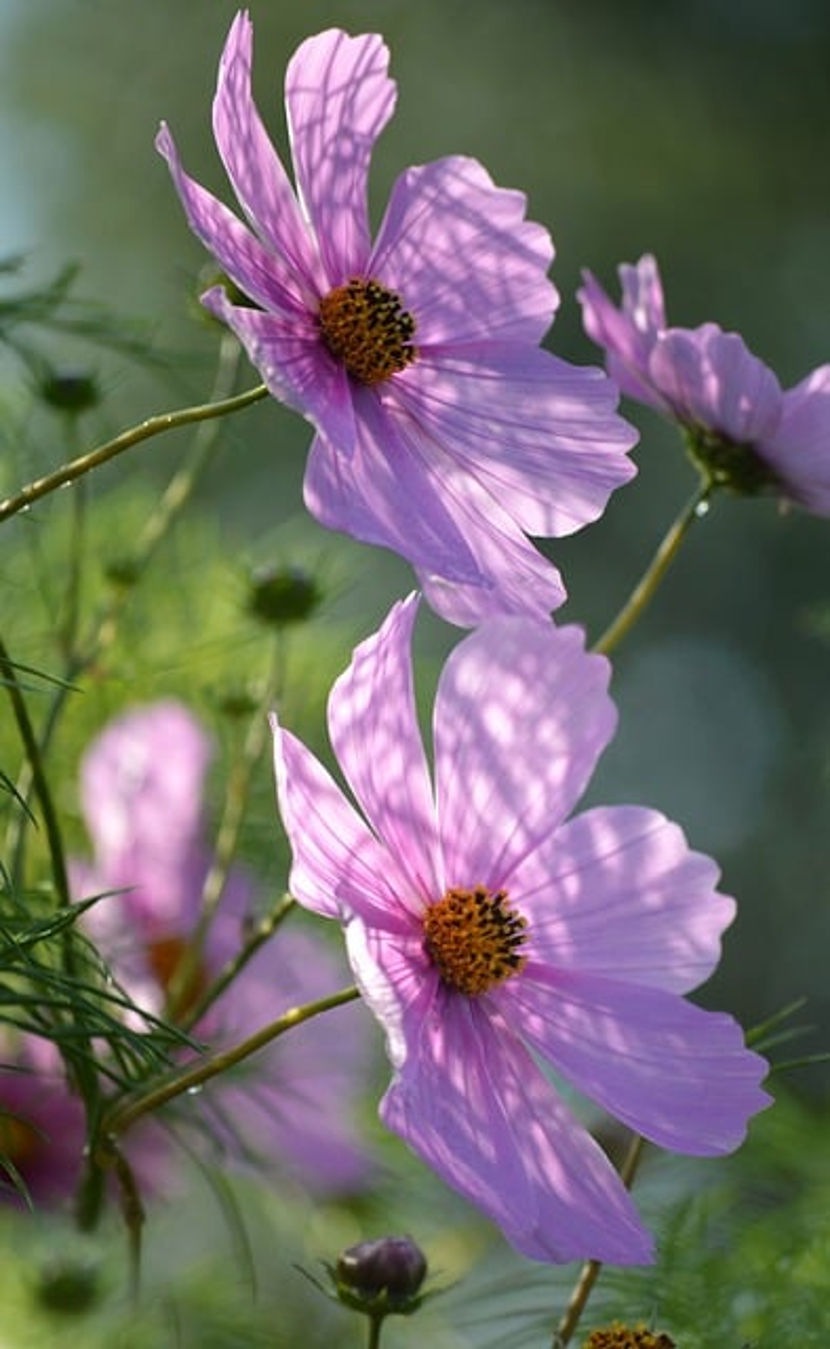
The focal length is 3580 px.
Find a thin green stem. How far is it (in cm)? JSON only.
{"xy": [226, 839], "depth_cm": 50.8}
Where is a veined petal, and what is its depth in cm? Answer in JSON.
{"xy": [388, 749], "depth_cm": 42.0}
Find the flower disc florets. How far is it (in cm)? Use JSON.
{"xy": [475, 939], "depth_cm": 42.0}
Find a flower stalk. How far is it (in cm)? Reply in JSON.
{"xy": [209, 1067], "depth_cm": 38.7}
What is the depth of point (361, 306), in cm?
44.5
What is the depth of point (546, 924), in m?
0.42
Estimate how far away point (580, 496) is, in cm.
41.8
